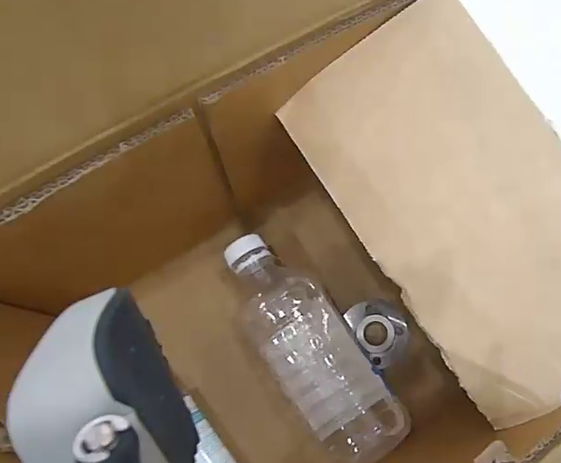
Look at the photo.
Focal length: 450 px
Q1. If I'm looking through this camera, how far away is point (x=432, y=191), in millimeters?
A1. Roughly 253 mm.

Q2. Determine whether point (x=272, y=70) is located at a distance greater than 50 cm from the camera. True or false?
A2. False.

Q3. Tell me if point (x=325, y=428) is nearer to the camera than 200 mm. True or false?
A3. False.

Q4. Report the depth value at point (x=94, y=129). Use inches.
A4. Roughly 9.6 in.

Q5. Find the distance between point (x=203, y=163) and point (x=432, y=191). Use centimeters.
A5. Roughly 14.4 cm.

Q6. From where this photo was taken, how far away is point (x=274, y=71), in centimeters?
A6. Roughly 26.4 cm.

